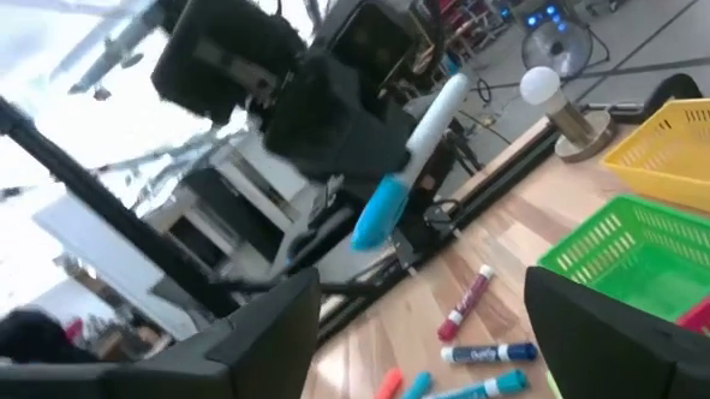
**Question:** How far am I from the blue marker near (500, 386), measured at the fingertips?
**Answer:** Around 32.1 centimeters to the blue marker near (500, 386).

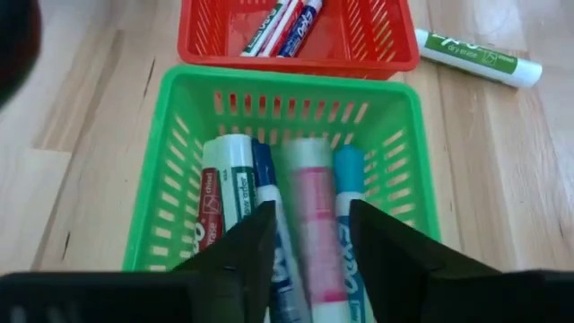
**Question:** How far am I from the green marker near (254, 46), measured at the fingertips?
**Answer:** Around 12.7 centimeters to the green marker near (254, 46).

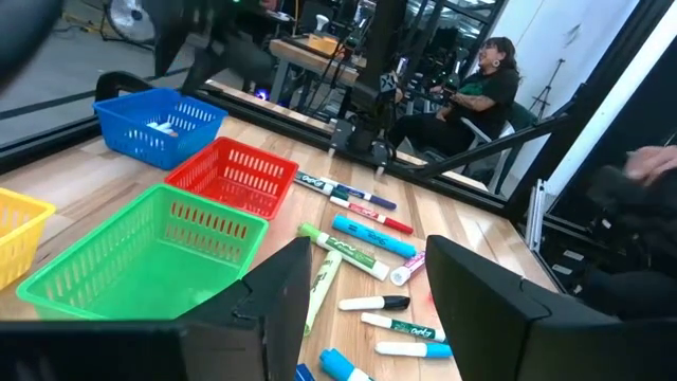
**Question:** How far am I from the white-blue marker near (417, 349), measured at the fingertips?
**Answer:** Around 26.0 centimeters to the white-blue marker near (417, 349).

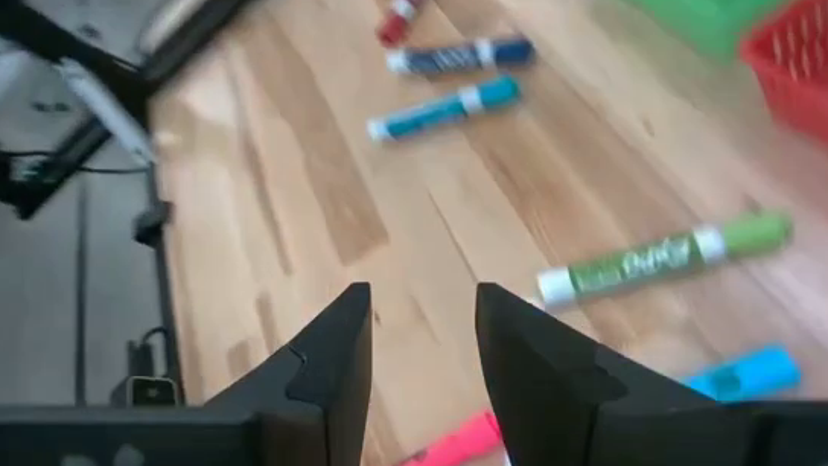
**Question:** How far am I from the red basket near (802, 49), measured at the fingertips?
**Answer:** Around 25.7 centimeters to the red basket near (802, 49).

